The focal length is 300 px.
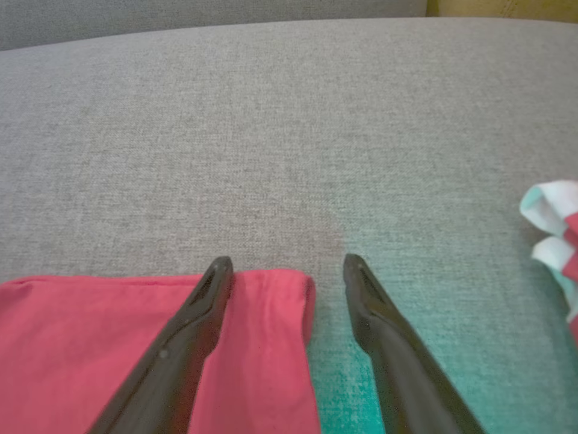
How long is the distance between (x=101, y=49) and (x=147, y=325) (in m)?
0.178

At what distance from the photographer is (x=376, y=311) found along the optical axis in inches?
3.09

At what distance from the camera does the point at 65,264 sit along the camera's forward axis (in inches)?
4.29

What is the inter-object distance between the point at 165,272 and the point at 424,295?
0.093 m

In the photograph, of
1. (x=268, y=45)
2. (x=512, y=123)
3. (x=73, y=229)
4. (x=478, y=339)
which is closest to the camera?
(x=478, y=339)

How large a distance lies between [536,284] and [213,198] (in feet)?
0.409

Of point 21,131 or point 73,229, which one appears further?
point 21,131

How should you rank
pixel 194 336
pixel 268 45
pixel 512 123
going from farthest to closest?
pixel 268 45
pixel 512 123
pixel 194 336

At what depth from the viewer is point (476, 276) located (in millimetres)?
105

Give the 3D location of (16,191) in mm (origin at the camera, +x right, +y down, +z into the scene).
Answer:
(-121, -11, 127)

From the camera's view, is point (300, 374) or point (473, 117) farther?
point (473, 117)

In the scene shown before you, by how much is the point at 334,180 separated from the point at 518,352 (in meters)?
0.088

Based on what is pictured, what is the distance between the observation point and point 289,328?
0.094 m

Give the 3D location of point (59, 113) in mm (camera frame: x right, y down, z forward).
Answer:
(-119, -54, 153)

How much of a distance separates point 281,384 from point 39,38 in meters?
0.436

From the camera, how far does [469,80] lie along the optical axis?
0.518 ft

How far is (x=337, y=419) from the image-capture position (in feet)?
0.281

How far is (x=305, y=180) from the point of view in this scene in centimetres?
12.5

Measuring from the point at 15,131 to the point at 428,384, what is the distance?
0.676 ft

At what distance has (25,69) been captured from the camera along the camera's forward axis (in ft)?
0.586

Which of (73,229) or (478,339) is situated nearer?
(478,339)

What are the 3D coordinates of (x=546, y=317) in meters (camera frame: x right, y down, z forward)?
(0.088, 0.034, 0.098)

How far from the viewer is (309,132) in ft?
0.457
